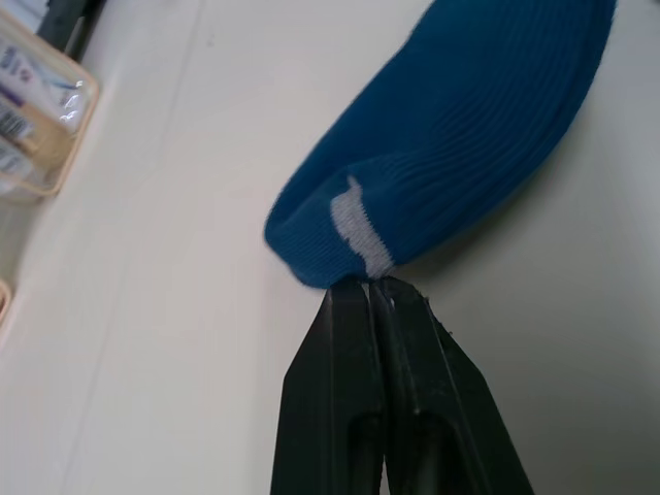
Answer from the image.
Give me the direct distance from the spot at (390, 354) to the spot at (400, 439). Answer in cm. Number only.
1.3
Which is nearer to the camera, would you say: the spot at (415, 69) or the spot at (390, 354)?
spot at (390, 354)
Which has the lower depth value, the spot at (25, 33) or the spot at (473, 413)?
spot at (473, 413)
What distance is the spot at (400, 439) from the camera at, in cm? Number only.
6.1
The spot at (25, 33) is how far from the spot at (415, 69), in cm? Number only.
32.3
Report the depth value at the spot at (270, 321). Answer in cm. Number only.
12.6
